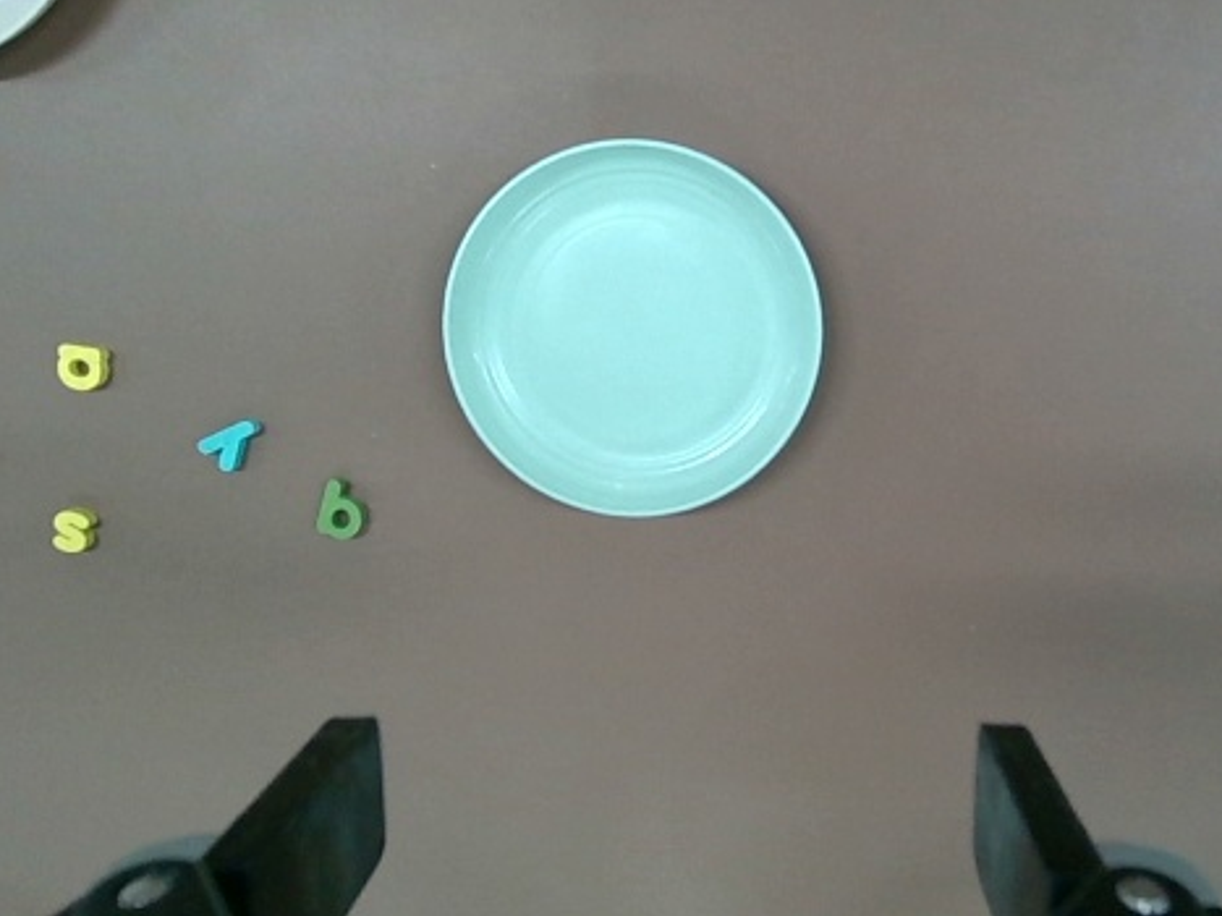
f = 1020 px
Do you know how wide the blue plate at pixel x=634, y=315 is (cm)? Measured across, the blue plate at pixel x=634, y=315 comes to 19.8 centimeters.
